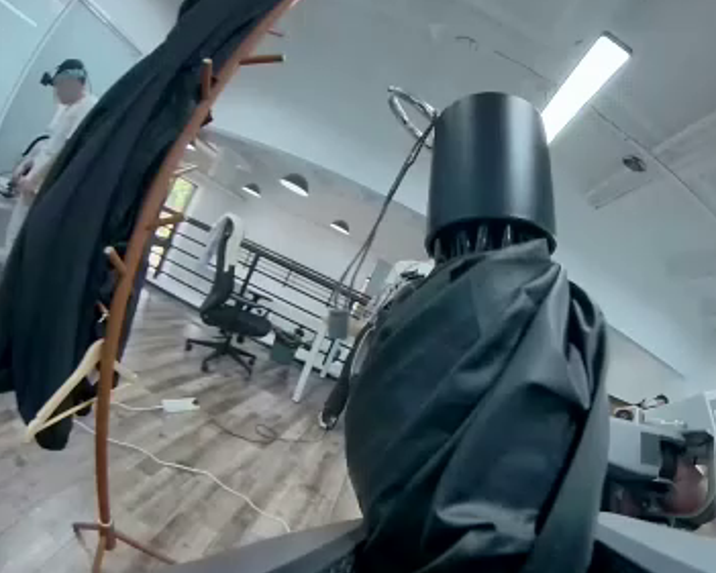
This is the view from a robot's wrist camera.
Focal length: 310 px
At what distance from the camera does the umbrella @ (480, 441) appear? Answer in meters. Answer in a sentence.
That's 0.06 meters.

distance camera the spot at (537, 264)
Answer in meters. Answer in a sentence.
That's 0.09 meters.

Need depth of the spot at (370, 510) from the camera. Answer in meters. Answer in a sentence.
I'd estimate 0.08 meters.

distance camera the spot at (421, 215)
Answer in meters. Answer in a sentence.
The spot at (421, 215) sits about 3.75 meters away.

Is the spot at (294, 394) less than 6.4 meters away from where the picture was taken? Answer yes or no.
Yes.

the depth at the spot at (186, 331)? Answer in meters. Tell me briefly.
Roughly 3.14 meters.

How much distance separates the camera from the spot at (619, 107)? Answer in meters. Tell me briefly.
Estimated at 1.96 meters.

